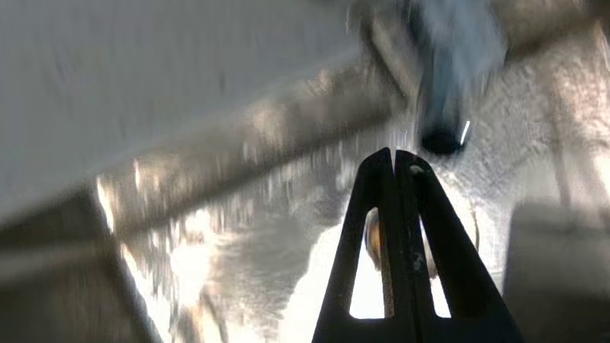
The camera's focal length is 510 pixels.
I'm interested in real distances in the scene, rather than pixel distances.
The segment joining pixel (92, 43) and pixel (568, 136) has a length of 15.0 in.
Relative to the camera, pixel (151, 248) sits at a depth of 17.6 in.
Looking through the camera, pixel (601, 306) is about 16.7 in away.
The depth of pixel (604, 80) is 16.7 in.
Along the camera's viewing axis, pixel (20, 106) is 9.3 in out.
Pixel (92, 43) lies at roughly 9.2 in from the camera.
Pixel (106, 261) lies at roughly 17.6 in from the camera.
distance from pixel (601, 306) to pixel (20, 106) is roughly 18.0 in
